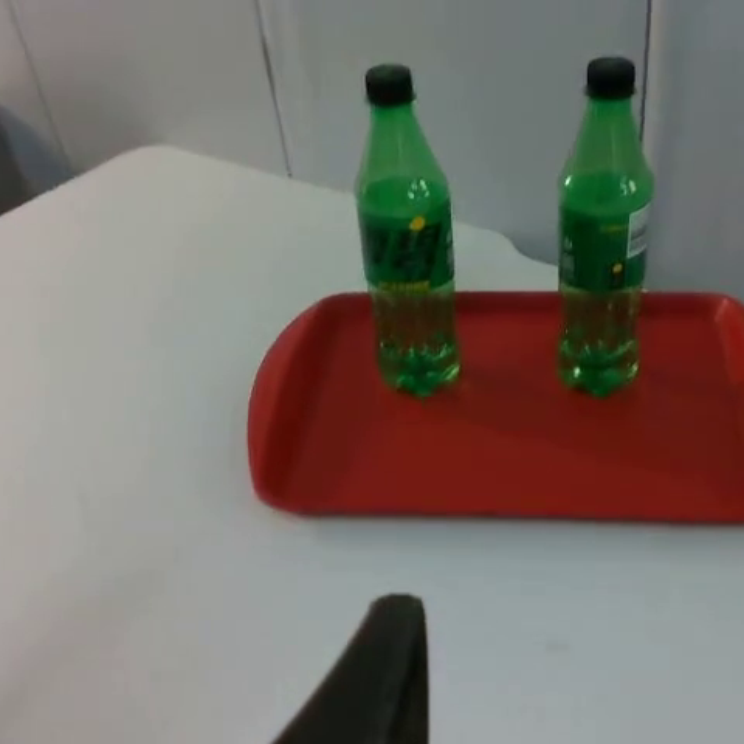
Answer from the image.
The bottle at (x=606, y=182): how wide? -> 5.7cm
